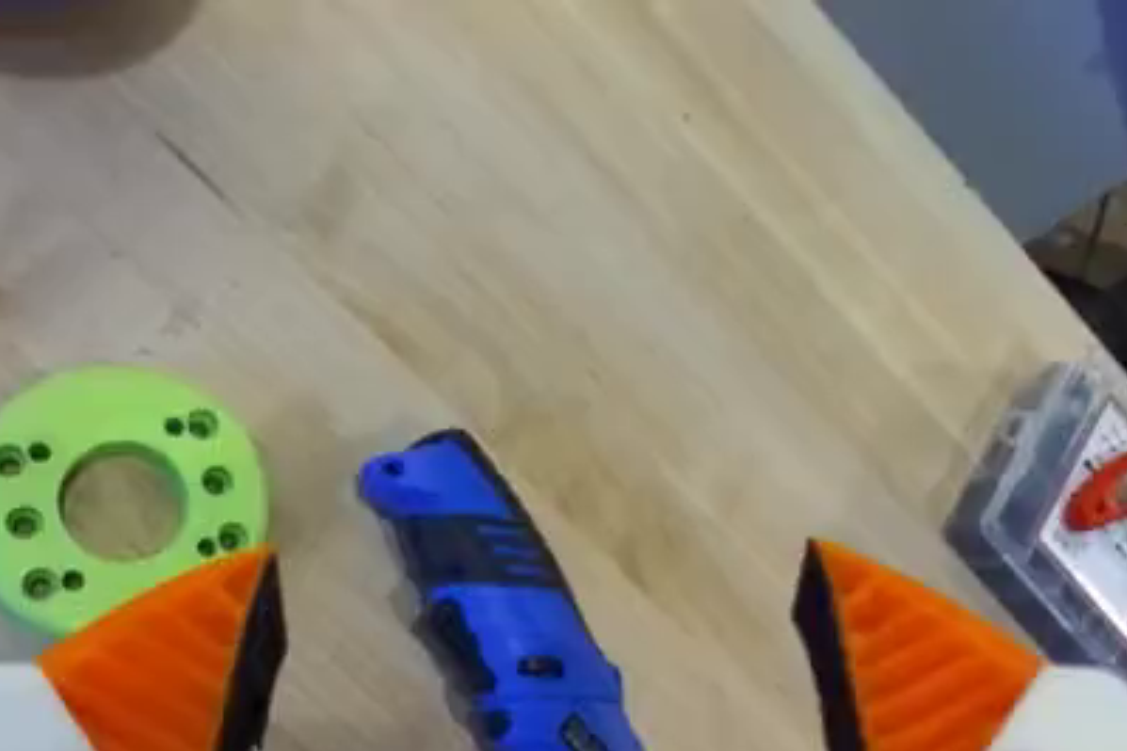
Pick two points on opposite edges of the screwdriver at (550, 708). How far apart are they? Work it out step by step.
Real size ≈ 5.3 cm
Edges: (480, 746), (617, 674)
Size in pixels = √((617 − 480)² + (746 − 674)²) = 155 px
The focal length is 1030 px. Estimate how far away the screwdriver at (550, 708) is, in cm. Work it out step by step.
Depth = focal length × real size ÷ size in pixels = 1030 × 5.3 ÷ 155 = 35.2 cm
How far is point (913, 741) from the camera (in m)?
0.135
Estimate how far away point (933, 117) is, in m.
1.447
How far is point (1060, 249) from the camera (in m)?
1.787
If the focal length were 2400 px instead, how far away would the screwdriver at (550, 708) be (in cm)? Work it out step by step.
Depth = focal length × real size ÷ size in pixels = 2400 × 5.3 ÷ 155 = 82.1 cm
